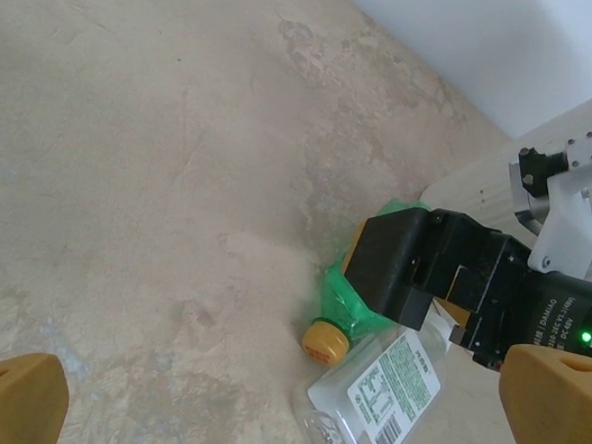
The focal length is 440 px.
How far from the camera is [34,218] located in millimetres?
223

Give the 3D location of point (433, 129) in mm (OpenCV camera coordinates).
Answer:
(187, -126, 602)

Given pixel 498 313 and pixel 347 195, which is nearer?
pixel 498 313

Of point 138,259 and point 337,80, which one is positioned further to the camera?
point 337,80

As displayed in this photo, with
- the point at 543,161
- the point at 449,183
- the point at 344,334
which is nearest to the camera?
the point at 543,161

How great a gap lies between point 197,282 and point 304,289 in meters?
0.09

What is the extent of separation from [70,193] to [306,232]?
183 millimetres

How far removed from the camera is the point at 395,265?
23.0 cm

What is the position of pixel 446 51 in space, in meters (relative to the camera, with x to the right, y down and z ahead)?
(0.227, -0.258, 0.662)

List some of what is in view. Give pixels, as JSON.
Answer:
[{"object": "clear labelled plastic bottle", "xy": [375, 391]}]

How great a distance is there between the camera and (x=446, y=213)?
8.82 inches

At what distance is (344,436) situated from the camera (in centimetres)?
26.9

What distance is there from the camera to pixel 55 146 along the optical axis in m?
0.24

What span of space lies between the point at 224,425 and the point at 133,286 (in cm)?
9.8

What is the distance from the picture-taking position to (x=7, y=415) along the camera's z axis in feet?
0.25

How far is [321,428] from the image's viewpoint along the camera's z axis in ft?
0.94

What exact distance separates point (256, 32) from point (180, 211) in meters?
0.22

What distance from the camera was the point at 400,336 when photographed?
1.082 ft
